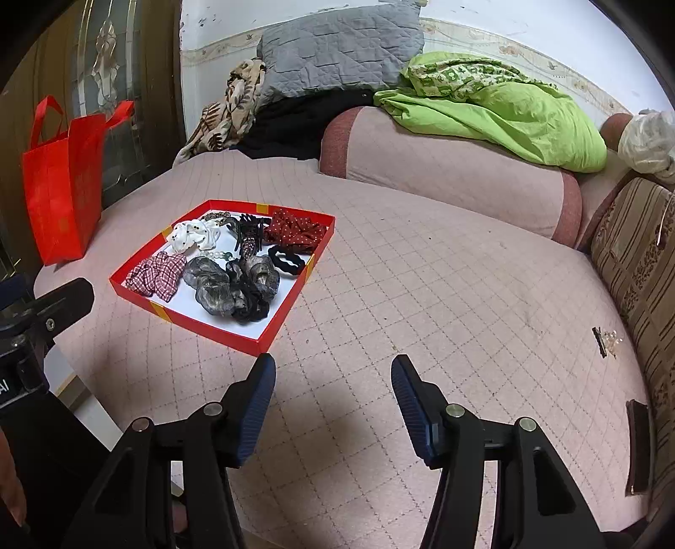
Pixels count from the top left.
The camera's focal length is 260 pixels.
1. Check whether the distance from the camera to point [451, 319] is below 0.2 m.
No
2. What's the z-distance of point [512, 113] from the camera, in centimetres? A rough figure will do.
43 cm
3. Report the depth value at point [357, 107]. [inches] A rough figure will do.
25 in
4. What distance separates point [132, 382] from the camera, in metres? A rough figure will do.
0.21 m
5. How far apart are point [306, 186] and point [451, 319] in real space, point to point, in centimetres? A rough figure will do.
46 cm
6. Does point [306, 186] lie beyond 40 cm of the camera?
Yes
